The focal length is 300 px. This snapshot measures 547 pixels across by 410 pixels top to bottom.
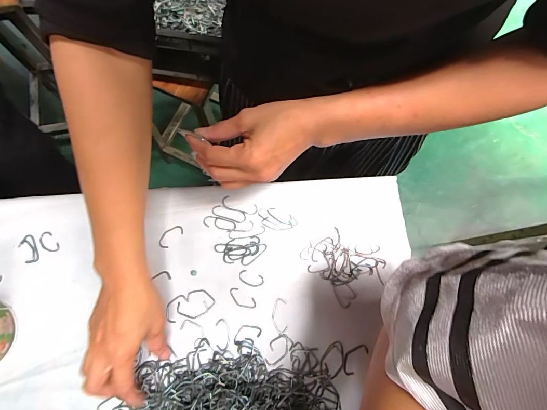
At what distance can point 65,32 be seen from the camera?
0.230 metres

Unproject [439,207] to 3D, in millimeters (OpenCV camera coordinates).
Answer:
(678, 10, 1250)

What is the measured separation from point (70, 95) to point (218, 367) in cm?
31.7

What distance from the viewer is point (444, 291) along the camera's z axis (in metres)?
0.138

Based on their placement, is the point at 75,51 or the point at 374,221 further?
the point at 374,221

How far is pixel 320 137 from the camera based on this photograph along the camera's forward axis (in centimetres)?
29.2

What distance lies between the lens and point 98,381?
0.283 meters

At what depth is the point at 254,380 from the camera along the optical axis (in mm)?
339

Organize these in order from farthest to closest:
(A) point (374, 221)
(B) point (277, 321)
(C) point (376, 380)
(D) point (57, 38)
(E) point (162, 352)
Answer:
(A) point (374, 221) → (B) point (277, 321) → (E) point (162, 352) → (D) point (57, 38) → (C) point (376, 380)

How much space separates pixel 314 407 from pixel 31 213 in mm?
425

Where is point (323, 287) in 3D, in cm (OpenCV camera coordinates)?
(6.3, 10.4, 37.8)

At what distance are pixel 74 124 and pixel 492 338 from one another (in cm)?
31.4

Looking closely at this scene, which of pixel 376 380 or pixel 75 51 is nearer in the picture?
pixel 376 380

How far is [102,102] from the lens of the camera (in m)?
0.255

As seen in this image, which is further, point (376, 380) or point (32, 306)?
point (32, 306)

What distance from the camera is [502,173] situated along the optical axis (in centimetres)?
124.9

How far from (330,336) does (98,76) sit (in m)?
0.364

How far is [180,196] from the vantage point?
396 millimetres

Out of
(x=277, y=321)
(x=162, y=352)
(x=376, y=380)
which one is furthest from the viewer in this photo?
(x=277, y=321)

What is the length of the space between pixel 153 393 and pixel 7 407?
17.0 cm

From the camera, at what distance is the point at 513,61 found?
23.7 centimetres

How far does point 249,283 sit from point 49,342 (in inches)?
9.83

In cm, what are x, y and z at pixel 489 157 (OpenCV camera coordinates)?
(91.2, -20.1, 131.2)
